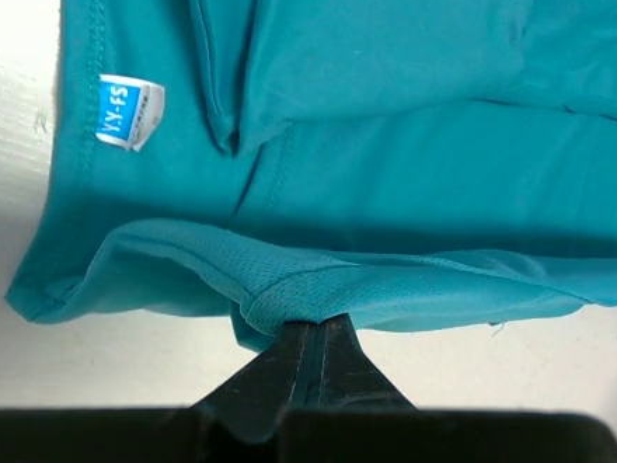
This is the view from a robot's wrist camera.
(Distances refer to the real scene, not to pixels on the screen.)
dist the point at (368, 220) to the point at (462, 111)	0.08m
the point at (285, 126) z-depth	0.24m
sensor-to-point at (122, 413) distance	0.04m
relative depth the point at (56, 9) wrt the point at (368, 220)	-0.10m
